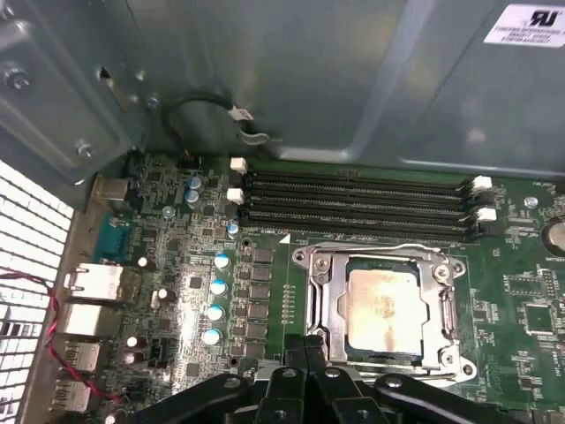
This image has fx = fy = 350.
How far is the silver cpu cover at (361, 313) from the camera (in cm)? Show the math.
Physical size: about 8.2 cm
Edges: (307, 312), (455, 315)
Size in pixels = sqrt((455 - 307)^2 + (315 - 312)^2) = 148 px
Distance = focal length * physical size / size in pixels = 350 * 8.2 / 148 = 19.4 cm
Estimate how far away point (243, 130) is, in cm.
20.4
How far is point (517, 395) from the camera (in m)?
0.18
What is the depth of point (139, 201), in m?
0.21
